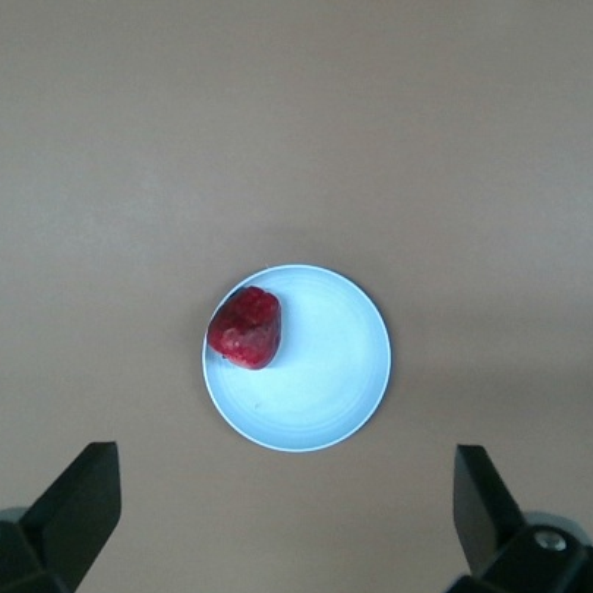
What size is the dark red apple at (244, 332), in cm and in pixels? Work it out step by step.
True size ≈ 7.5 cm
Edges: (231, 360), (265, 292)
Size in pixels = √((265 - 231)² + (360 - 292)²) = 76 px
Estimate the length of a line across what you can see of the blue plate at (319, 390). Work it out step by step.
True size ≈ 19.7 cm
Edges: (253, 439), (343, 279)
Size in pixels = √((343 - 253)² + (439 - 279)²) = 184 px
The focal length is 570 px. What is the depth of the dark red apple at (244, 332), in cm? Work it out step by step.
Depth = focal length × true size / size in pixels = 570 × 7.5 / 76 = 56.2 cm
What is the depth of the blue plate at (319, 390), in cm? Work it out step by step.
Depth = focal length × true size / size in pixels = 570 × 19.7 / 184 = 61.0 cm
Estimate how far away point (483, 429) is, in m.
0.629
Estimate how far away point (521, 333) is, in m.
0.630
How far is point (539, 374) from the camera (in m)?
0.630
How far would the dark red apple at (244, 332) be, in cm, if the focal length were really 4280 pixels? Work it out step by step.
Depth = focal length × true size / size in pixels = 4280 × 7.5 / 76 = 422.4 cm
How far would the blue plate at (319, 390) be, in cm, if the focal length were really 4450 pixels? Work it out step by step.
Depth = focal length × true size / size in pixels = 4450 × 19.7 / 184 = 476.4 cm
